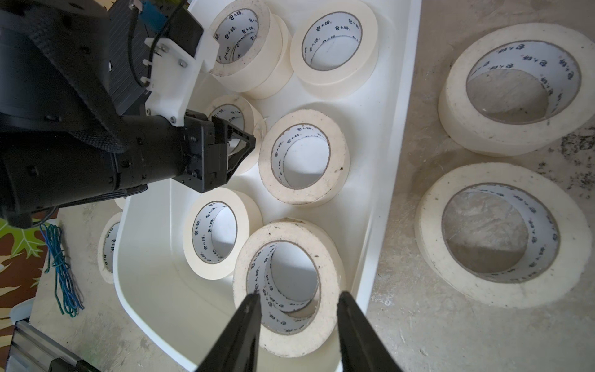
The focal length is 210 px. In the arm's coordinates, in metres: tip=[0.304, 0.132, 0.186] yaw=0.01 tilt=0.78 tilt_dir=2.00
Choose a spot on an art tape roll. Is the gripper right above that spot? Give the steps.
Art tape roll: pixel (490, 137)
Where the gripper would land: (339, 273)
Gap right in the picture ≈ 0.139 m
Gap up in the picture ≈ 0.117 m
Picture right, in the arm's axes = (cos(yaw), sin(yaw)) = (cos(0.01), sin(0.01)) = (1.000, 0.010)
Picture up, in the arm's axes = (-sin(yaw), cos(yaw)) = (-0.010, 1.000)
Move = gap right · picture right + gap up · picture up = 0.139 · (1.000, 0.010) + 0.117 · (-0.010, 1.000) = (0.138, 0.118) m
Target = tip + move = (0.304, 0.132) + (0.138, 0.118) = (0.442, 0.250) m
Distance to move = √(0.138² + 0.118²) = 0.182 m
Lined up (within 0.02 m)? 0.182 ≥ 0.02, so no
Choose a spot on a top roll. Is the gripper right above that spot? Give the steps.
Top roll: pixel (344, 21)
Where the gripper would land: (339, 273)
Gap right in the picture ≈ 0.010 m
Gap up in the picture ≈ 0.299 m
Picture right, in the arm's axes = (cos(yaw), sin(yaw)) = (cos(0.01), sin(0.01)) = (1.000, 0.010)
Picture up, in the arm's axes = (-sin(yaw), cos(yaw)) = (-0.010, 1.000)
Move = gap right · picture right + gap up · picture up = 0.010 · (1.000, 0.010) + 0.299 · (-0.010, 1.000) = (0.007, 0.299) m
Target = tip + move = (0.304, 0.132) + (0.007, 0.299) = (0.311, 0.431) m
Distance to move = √(0.007² + 0.299²) = 0.299 m
Lined up (within 0.02 m)? 0.299 ≥ 0.02, so no
